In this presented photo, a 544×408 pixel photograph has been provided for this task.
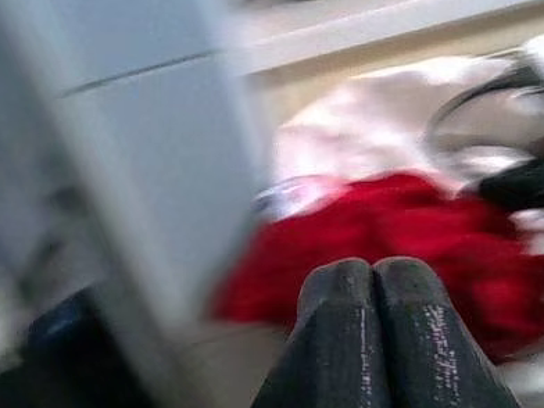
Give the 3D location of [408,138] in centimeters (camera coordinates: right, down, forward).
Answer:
(16.0, -7.6, 64.8)

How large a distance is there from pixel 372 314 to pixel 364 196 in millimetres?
319

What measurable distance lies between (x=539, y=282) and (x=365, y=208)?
119mm

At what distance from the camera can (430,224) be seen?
344mm

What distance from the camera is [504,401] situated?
6.1cm

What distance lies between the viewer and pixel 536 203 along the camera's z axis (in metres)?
0.30

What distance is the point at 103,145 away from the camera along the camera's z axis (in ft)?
1.46

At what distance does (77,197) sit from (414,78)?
371mm

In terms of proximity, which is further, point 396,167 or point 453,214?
point 396,167

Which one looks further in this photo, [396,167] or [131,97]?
[396,167]

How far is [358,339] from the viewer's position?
0.220 feet

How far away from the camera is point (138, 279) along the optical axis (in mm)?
509

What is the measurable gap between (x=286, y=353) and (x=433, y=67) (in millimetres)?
591

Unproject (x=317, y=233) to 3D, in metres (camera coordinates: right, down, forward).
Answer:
(0.030, 0.021, 0.373)

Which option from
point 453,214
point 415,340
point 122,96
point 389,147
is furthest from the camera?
point 389,147

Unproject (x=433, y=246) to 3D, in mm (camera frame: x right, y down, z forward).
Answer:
(99, 26, 334)

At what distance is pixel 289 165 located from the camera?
53.7 cm

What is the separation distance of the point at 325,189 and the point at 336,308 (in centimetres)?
38.3

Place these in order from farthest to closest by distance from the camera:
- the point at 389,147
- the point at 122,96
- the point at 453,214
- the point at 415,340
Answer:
the point at 389,147, the point at 122,96, the point at 453,214, the point at 415,340

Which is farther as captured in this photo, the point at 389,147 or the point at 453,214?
the point at 389,147

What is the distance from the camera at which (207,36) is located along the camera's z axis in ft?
1.38

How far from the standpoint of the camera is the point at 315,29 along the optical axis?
26.88 inches

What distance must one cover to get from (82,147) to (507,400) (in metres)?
0.42
